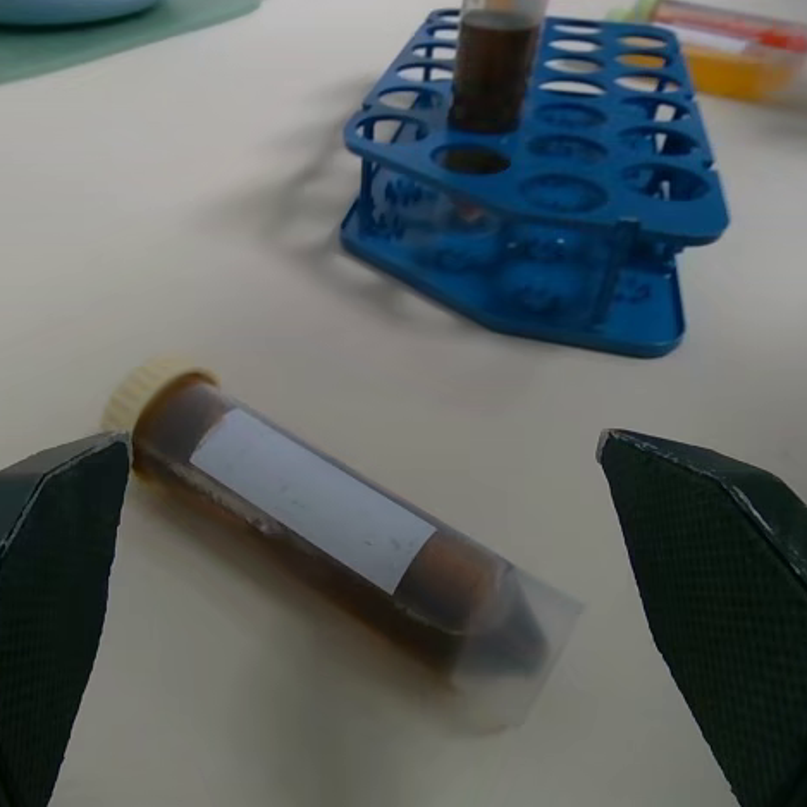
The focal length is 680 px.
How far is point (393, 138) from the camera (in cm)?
27.7
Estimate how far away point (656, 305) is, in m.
0.244
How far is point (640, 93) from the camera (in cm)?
28.3
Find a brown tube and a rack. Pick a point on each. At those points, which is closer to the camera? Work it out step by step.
Brown tube: pixel (332, 532), depth: about 14.5 cm
Rack: pixel (539, 171), depth: about 23.1 cm
Depths: 14.5 < 23.1
Closer to the camera: brown tube
